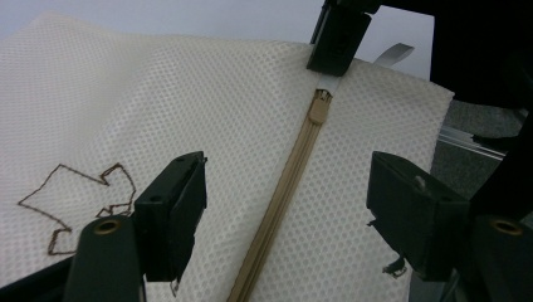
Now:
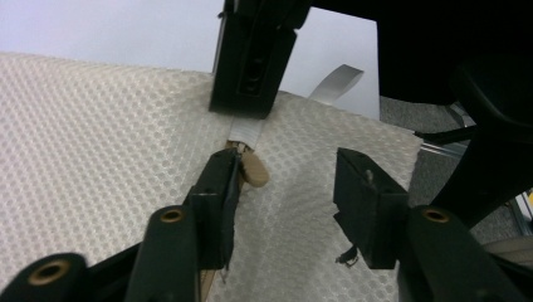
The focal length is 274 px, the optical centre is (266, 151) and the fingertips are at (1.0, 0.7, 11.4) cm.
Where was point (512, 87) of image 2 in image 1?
out of view
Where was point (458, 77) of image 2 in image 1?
[509, 64]
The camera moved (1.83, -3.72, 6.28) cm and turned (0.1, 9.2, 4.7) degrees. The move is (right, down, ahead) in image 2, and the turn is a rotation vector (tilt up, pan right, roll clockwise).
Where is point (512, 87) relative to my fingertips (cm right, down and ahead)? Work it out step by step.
In image 1: out of view, so can't triangulate
Estimated depth ~ 20.8 cm
Right of the camera ~ 18.9 cm
Down from the camera ~ -4.9 cm
From the fingertips = (right, down, depth) - fingertips = (18.9, -4.9, 20.8) - (1.0, 0.7, 11.4) = (17.9, -5.6, 9.4) cm
Is that point where the fingertips would close? no
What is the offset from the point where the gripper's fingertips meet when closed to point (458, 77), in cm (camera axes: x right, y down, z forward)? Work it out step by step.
In image 1: (509, 64)
Lens distortion: small
With the camera's turn undone = (509, 64) rotated by (-0.1, -9.2, -4.7) degrees = (433, 59)
Parallax in x = 433 - 458 = -25 px
Pixels from centre = 433 - 266 = 167 px
Depth = (focal length * move right - pixels from centre * move ahead) / parallax = (274 * 1.83 - 167 * 6.28) / (-25) = (501.42 - 1048.76) / (-25) = -547.34 / (-25) = 21.9 cm
Right of the camera ~ 15.5 cm
Down from the camera ~ -6.0 cm
From the fingertips = (right, down, depth) - fingertips = (15.5, -6.0, 21.9) - (1.0, 0.7, 11.4) = (14.5, -6.7, 10.5) cm
Is that point where the fingertips would close? no
